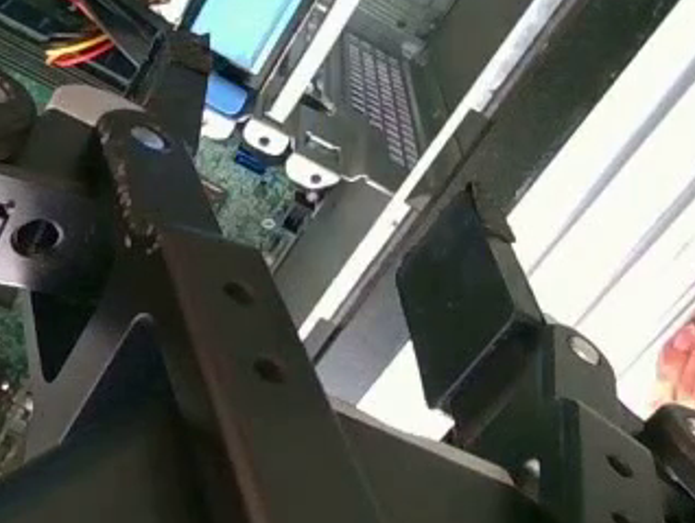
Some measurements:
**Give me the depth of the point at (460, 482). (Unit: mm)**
I'd estimate 90 mm.

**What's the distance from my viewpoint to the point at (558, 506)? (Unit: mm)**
87 mm.

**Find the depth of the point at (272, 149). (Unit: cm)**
Depth: 23.9 cm.

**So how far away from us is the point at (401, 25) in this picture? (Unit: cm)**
37.6 cm.

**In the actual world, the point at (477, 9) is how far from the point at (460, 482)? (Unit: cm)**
I get 26.7 cm.

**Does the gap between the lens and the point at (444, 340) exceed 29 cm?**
nope

